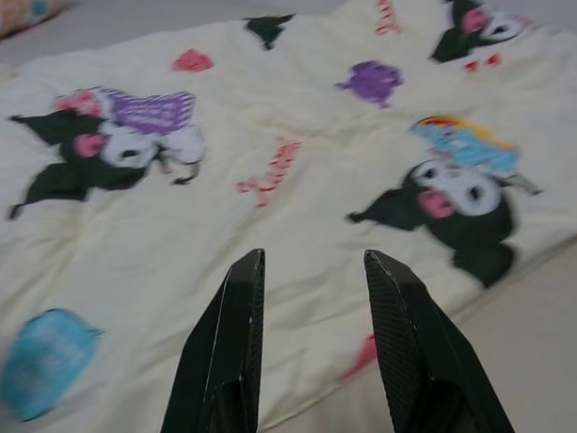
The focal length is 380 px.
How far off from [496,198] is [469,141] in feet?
0.354

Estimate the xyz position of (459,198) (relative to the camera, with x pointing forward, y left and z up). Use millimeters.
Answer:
(464, -204, 22)

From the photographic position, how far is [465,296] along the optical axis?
15.30 inches

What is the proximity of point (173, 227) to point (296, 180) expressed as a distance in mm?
157

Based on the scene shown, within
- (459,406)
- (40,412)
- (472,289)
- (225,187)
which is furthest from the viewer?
(225,187)

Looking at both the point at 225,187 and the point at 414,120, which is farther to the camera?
the point at 414,120

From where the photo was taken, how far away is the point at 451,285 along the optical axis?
0.396 metres

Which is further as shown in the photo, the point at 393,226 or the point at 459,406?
the point at 393,226

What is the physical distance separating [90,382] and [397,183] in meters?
0.385

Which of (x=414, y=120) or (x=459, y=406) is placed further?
(x=414, y=120)

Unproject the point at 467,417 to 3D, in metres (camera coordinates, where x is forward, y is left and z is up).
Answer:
(0.064, -0.029, -0.033)

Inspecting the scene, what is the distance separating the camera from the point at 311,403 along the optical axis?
334 mm

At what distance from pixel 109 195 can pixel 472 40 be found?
641 mm

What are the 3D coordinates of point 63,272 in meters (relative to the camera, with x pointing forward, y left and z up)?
(0.385, 0.223, -0.056)

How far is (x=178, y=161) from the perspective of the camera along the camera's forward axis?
487mm

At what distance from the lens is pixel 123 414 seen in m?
0.318

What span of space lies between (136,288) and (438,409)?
35.4cm

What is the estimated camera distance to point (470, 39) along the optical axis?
680mm

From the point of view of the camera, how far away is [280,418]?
32.4 cm

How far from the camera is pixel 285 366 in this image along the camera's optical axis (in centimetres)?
33.9

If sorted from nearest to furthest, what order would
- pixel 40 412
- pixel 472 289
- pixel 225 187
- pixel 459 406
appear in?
pixel 459 406 → pixel 40 412 → pixel 472 289 → pixel 225 187

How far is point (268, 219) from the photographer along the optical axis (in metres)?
0.434

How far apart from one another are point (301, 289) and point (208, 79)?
39.2 centimetres
